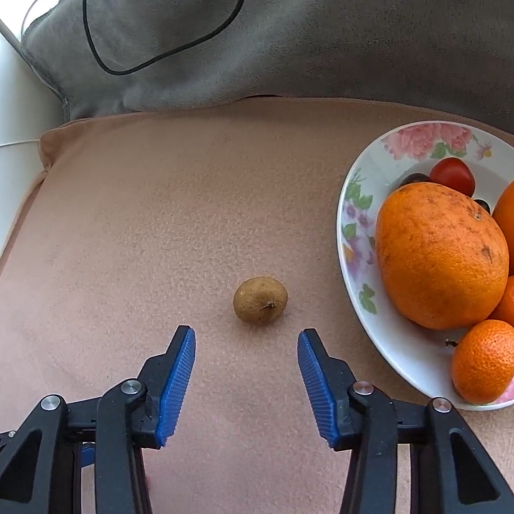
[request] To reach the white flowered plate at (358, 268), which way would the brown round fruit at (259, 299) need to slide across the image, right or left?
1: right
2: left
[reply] 1
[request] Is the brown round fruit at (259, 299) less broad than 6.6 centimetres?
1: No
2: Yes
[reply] 2
